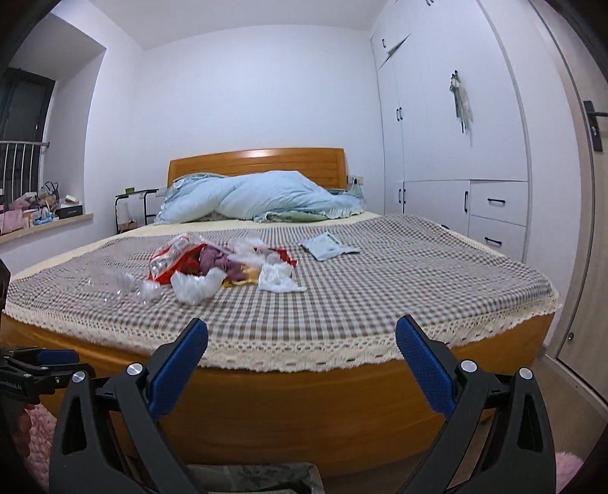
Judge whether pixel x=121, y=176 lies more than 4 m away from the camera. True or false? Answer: false
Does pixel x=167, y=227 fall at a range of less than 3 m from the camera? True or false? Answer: true
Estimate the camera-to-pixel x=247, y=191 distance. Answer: approx. 1.42 m
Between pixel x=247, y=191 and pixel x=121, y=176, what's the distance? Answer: approx. 1.62 m
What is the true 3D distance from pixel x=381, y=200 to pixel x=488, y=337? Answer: approx. 2.22 m
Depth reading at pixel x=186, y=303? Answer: approx. 0.30 m
